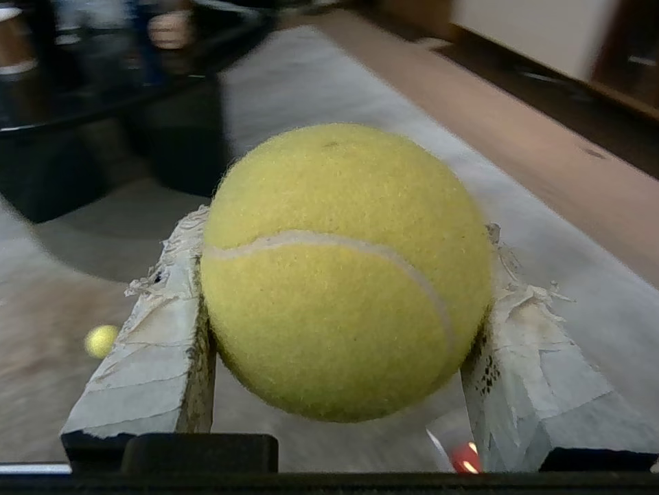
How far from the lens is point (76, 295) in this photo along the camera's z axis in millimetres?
959

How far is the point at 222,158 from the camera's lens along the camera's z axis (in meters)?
1.078

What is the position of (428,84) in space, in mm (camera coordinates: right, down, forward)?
(349, -583, 1614)

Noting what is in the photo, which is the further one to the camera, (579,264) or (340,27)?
(340,27)

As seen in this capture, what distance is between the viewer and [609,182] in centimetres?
120.2

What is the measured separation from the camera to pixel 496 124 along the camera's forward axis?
4.643 ft

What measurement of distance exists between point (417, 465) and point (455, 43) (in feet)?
5.508

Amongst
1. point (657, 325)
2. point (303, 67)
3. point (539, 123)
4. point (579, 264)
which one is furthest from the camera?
point (303, 67)

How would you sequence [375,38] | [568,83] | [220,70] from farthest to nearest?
[375,38]
[568,83]
[220,70]

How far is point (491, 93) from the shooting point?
1556mm

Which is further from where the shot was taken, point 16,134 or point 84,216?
point 84,216

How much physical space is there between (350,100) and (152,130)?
74.8 centimetres

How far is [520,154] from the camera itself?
1.299 meters

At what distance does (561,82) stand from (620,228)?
0.731 m

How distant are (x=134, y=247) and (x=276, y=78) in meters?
0.940

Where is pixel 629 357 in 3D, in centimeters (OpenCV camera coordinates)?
(54.0, 19.9, 83.6)

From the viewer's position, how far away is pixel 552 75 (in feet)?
5.245

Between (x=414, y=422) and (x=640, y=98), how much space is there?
1.064 m

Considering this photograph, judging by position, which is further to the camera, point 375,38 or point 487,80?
point 375,38

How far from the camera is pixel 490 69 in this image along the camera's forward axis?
5.502ft

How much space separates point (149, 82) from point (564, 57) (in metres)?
1.228

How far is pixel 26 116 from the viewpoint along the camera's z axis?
665 millimetres

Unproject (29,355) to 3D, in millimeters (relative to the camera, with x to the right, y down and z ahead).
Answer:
(-615, 220, 853)
